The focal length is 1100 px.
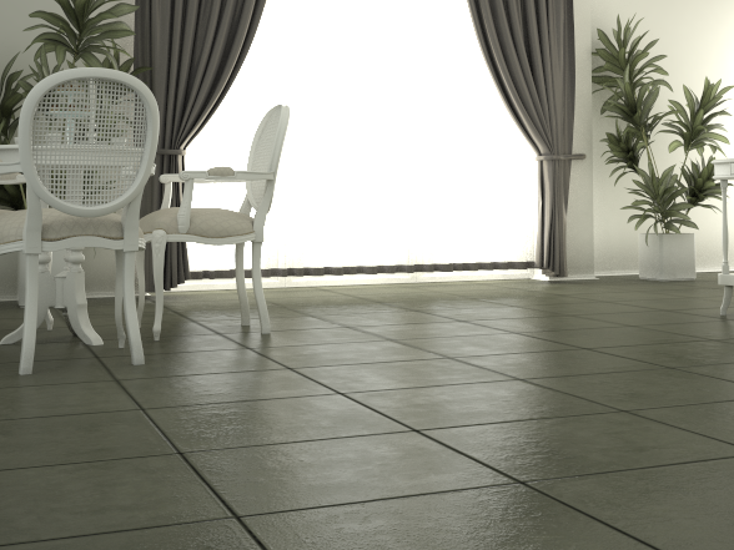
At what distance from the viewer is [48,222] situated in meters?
4.02

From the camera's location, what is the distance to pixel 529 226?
8.31 m

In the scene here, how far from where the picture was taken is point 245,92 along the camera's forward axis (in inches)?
295

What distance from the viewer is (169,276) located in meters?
7.18

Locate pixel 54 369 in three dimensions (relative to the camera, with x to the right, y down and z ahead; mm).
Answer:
(-1097, 327, 4057)

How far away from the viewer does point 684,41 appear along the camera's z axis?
9067 mm

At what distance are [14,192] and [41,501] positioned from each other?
4785 mm

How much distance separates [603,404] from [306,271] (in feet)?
15.6

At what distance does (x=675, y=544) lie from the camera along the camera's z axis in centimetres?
186

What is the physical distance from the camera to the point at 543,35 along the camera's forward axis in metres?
7.99

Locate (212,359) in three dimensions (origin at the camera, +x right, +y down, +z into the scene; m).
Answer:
(-0.57, 0.31, 4.24)

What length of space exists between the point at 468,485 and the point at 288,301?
15.1 ft

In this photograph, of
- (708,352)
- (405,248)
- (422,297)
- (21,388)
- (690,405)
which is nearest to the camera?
(690,405)

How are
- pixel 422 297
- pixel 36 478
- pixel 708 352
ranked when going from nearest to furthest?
pixel 36 478 < pixel 708 352 < pixel 422 297

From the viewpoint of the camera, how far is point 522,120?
7.97 m

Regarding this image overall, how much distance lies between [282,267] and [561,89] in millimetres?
2456

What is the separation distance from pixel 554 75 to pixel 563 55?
7.9 inches

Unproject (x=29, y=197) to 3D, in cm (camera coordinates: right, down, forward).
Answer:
(-116, -27, 391)

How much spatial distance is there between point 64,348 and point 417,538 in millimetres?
3026

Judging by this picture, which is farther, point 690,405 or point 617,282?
point 617,282

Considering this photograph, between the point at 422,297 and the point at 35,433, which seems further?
the point at 422,297

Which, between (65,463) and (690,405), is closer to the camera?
(65,463)

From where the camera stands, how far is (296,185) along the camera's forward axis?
302 inches
